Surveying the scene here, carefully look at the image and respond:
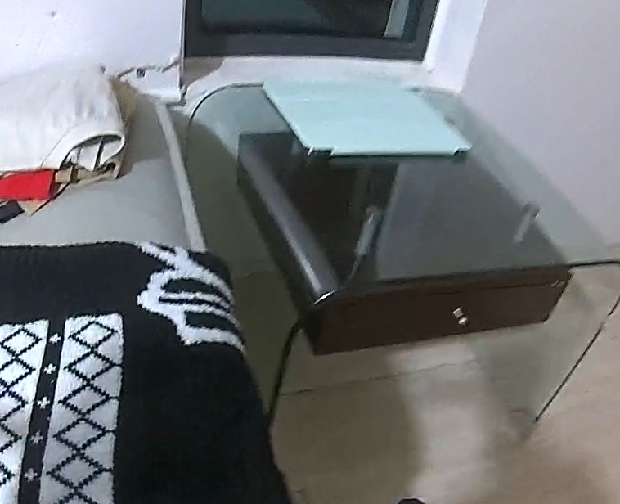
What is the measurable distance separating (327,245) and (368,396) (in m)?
0.46

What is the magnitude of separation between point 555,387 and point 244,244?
59.7 centimetres

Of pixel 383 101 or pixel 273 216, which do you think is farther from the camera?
pixel 383 101

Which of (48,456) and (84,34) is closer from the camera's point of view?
(48,456)

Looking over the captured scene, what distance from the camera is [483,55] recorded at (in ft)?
3.33

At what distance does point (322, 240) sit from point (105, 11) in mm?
433

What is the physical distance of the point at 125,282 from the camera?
1.352ft

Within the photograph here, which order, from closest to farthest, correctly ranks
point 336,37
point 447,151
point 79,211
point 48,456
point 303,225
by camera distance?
point 48,456 → point 79,211 → point 303,225 → point 447,151 → point 336,37

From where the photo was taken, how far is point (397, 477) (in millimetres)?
944

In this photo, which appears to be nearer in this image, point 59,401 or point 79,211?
point 59,401

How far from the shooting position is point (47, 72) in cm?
68.9

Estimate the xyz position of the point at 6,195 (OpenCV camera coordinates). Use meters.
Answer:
(-0.310, -0.069, 0.581)

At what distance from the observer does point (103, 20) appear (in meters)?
0.77

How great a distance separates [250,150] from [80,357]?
507 mm

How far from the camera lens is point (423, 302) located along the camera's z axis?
27.02 inches

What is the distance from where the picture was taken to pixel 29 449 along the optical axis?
1.045ft

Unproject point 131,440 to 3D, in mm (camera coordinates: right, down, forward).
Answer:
(-103, 109, 331)

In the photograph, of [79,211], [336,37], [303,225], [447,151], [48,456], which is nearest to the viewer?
[48,456]

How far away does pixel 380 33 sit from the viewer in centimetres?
107.3

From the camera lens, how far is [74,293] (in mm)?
400

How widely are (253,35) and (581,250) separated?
594mm

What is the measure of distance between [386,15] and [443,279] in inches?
23.26

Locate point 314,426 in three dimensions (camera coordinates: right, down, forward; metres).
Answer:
(0.011, 0.288, 0.988)
